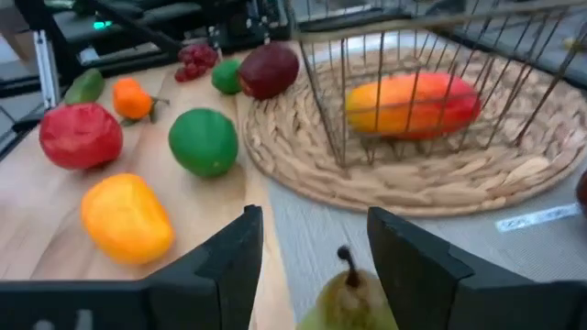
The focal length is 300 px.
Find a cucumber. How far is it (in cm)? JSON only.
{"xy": [84, 92], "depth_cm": 51.3}
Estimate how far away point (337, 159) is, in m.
0.287
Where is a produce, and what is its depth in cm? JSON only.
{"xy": [127, 225], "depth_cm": 20.7}
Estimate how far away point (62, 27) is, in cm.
79.7
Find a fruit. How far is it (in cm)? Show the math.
Pixel: (203, 132)
Endpoints: (175, 120), (234, 162)
Size in the image = √((234 − 175)² + (162 − 120)²) = 72 px
Physical size ≈ 7.3 cm
Distance = focal length × physical size ÷ size in the image = 300 × 7.3 ÷ 72 = 30.4 cm
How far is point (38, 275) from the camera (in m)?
0.244
